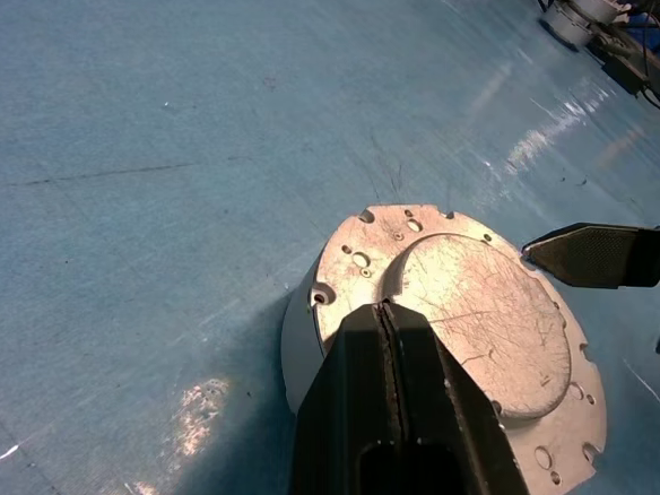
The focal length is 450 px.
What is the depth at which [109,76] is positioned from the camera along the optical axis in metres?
0.185

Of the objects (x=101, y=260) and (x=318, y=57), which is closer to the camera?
(x=101, y=260)

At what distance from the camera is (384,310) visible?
96 mm

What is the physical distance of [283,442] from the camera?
5.03 inches

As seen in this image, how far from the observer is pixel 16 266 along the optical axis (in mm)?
124

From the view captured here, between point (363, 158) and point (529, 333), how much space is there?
0.451 feet

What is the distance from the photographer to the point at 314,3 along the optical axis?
314mm

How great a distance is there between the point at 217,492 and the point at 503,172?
0.261 meters

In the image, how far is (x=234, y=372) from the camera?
133 millimetres

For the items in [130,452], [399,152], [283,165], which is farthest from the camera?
[399,152]

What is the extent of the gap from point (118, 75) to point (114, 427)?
0.474 feet

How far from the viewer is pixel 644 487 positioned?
185mm

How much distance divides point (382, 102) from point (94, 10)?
0.515 feet

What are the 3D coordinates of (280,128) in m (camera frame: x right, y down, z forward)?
(-0.023, -0.057, 0.215)

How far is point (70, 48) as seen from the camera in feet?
0.604

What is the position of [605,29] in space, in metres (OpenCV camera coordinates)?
(0.429, -0.340, 0.687)

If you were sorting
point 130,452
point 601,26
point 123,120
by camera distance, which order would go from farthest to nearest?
point 601,26, point 123,120, point 130,452

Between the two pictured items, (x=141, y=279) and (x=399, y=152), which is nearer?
(x=141, y=279)

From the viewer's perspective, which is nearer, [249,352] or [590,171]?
[249,352]

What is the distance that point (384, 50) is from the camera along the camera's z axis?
0.323 meters

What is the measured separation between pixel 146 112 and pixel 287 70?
94mm

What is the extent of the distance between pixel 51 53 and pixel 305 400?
0.595 ft

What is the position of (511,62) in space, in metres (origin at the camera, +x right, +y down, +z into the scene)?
(0.187, -0.191, 0.457)
